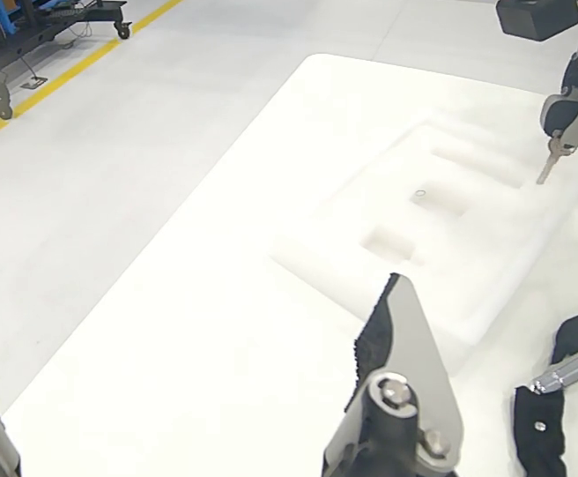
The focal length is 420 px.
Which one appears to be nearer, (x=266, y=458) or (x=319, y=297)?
(x=266, y=458)

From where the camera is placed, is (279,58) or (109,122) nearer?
(109,122)

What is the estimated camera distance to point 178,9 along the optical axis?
277.8 cm

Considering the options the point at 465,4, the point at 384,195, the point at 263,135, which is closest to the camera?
the point at 384,195

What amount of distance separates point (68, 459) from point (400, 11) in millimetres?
2897

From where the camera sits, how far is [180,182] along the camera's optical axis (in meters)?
1.510

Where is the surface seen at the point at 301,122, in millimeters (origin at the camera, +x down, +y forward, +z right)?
(-169, 650, 17)

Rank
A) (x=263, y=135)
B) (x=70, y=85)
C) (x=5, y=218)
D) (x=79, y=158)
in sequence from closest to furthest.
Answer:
1. (x=263, y=135)
2. (x=5, y=218)
3. (x=79, y=158)
4. (x=70, y=85)

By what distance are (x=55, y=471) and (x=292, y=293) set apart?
265mm

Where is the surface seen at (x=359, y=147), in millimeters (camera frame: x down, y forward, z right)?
(-121, 614, 92)

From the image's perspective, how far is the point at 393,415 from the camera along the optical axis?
8.8cm

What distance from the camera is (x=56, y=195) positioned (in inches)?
55.97

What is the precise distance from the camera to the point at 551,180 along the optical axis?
0.535 meters

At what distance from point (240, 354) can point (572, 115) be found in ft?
1.294

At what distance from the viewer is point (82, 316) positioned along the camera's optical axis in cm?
107.2

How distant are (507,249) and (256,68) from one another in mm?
1933

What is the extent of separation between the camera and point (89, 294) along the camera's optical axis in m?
1.126

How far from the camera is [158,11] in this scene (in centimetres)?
274.5

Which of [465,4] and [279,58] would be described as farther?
[465,4]

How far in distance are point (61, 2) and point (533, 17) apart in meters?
3.104

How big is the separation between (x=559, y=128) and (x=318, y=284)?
0.284m

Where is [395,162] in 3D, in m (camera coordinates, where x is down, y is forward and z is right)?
(-0.086, 0.536, 0.118)

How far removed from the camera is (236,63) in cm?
219.1
